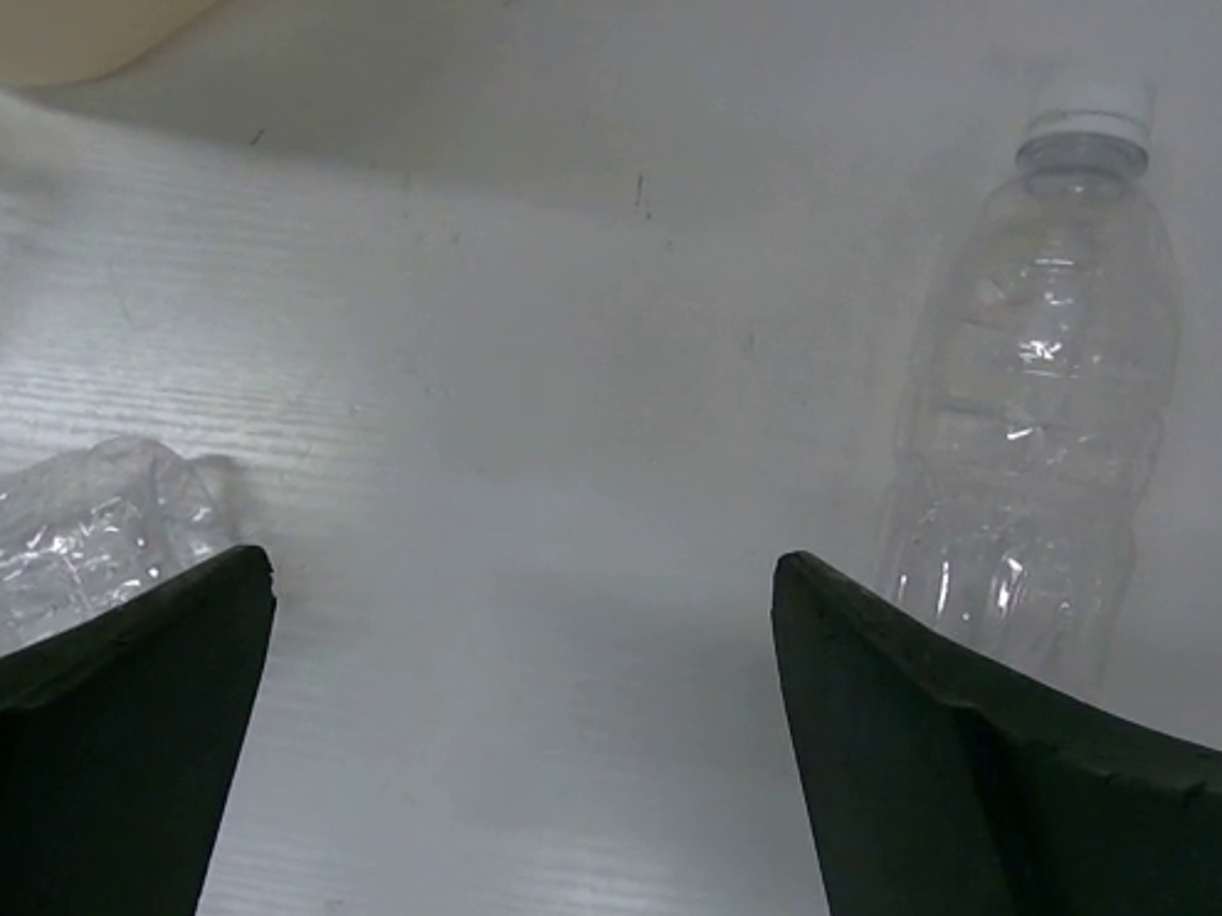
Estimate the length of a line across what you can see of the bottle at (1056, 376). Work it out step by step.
Actual size ≈ 7.8 cm
Edges: (919, 346), (1165, 400)
Size in the image = sqrt((1165 - 919)^2 + (400 - 346)^2) = 252 px
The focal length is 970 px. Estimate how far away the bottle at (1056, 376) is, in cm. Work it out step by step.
Distance from the camera = focal length * actual size / size in the image = 970 * 7.8 / 252 = 30.0 cm
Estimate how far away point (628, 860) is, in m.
0.281
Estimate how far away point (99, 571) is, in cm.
28.0
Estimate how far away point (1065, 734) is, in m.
0.079
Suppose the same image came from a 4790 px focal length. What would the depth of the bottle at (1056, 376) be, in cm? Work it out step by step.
Distance from the camera = focal length * actual size / size in the image = 4790 * 7.8 / 252 = 148.3 cm
